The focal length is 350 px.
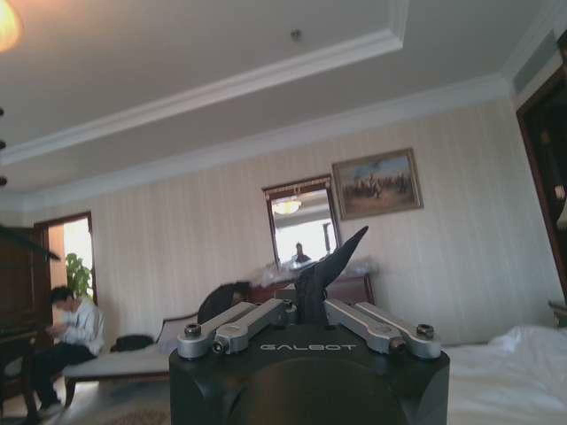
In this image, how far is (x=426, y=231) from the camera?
335.6cm

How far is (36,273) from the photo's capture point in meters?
4.542

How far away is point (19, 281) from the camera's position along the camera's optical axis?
433.9cm

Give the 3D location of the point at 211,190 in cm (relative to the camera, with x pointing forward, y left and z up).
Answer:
(404.0, 79.1, 28.6)

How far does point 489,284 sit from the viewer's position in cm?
315.6

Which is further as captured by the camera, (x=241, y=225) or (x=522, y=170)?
(x=241, y=225)

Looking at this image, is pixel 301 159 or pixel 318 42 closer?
pixel 318 42

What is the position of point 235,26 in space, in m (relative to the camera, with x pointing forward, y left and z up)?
(2.288, 0.293, 1.258)

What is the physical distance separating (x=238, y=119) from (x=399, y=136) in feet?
5.336

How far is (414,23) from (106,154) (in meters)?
3.191

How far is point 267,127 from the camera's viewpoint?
370.8 centimetres

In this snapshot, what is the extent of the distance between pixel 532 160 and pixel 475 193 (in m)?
0.535

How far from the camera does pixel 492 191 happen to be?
10.597ft

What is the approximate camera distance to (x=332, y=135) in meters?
3.709

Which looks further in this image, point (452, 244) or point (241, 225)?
point (241, 225)

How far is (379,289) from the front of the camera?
3.418 m

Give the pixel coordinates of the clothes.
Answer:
(332, 266)

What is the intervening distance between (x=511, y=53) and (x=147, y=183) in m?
4.003
